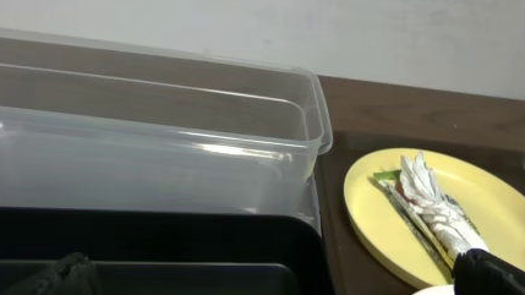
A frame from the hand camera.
Input: Looking at the image, how far left or right of the fingertips is the black tray seen at 214,279?
A: left by 4 cm
B: right by 4 cm
Output: A
